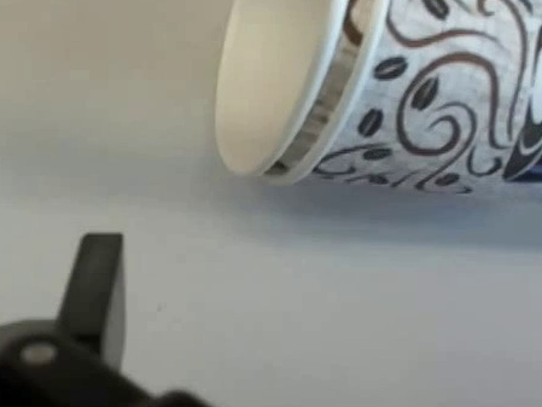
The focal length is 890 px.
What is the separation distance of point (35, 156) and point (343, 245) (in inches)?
4.28

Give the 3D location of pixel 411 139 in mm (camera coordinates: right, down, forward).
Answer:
(32, -15, 208)

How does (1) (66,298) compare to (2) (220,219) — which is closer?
(1) (66,298)

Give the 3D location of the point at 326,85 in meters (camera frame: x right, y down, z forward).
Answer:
(0.012, -0.027, 0.199)

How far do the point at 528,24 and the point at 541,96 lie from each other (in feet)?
0.057

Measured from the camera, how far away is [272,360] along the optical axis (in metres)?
0.319

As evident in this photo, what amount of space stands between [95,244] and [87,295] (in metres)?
0.017

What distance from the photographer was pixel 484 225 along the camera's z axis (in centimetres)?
31.1

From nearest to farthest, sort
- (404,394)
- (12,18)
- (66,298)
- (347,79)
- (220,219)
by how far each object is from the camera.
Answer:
1. (66,298)
2. (347,79)
3. (12,18)
4. (220,219)
5. (404,394)

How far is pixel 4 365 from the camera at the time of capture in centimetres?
11.1

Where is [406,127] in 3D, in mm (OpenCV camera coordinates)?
(30, -17, 205)

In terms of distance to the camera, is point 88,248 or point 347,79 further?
point 347,79

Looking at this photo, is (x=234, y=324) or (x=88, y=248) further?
(x=234, y=324)

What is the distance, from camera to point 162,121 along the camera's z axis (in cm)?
28.7

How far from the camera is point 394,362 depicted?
325 millimetres

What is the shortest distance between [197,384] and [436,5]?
176 millimetres

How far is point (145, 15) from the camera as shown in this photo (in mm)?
276

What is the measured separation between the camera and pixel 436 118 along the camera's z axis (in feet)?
0.678

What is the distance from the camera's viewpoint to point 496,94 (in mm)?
210

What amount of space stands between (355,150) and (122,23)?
0.348 feet

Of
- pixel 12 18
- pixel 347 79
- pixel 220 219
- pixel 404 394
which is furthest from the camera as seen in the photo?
pixel 404 394

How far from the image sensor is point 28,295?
0.301m

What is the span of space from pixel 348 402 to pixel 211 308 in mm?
63
